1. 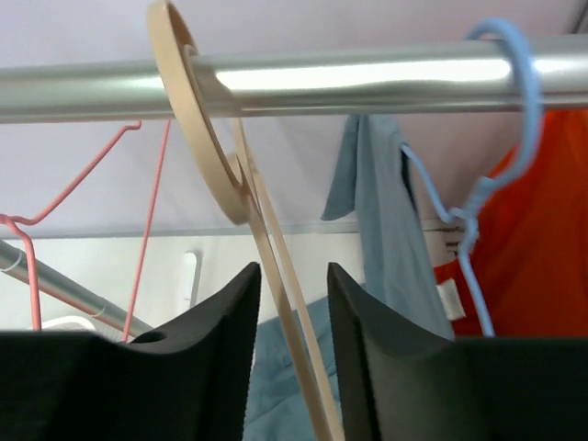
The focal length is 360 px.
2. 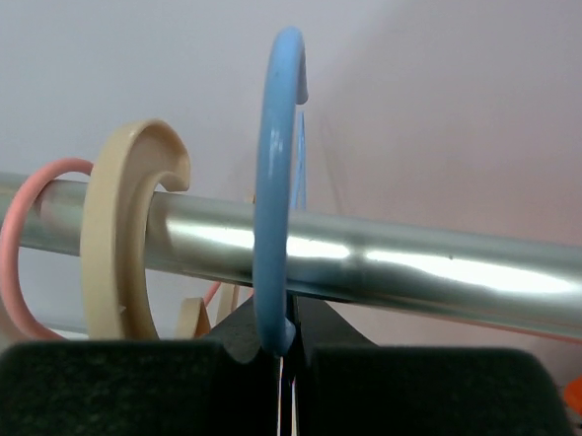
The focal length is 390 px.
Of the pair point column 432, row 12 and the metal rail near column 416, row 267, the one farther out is point column 432, row 12.
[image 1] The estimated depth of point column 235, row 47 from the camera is 0.402 m.
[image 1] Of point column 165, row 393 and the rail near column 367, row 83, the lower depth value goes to point column 165, row 393.
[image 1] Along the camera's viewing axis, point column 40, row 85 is 0.121 m out.
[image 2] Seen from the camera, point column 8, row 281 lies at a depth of 0.090 m.
